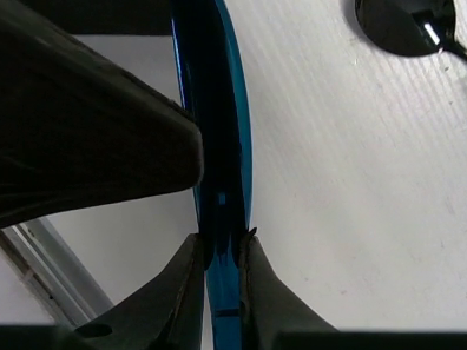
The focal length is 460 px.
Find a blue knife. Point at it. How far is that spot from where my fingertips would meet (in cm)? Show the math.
Where the fingertips would meet: at (224, 244), depth: about 14.9 cm
Blue knife: at (219, 116), depth: about 11.4 cm
Forward = object depth - fingertip depth = 11.4 - 14.9 = -3.5 cm
Right of the fingertips: about 0.0 cm
Down from the fingertips: about -3.6 cm
Distance = sqrt(forward^2 + right^2 + down^2) = sqrt((-3.5)^2 + 0.0^2 + (-3.6)^2) = 5.0 cm
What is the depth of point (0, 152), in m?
0.07
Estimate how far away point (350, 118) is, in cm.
23.8
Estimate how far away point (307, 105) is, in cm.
23.7
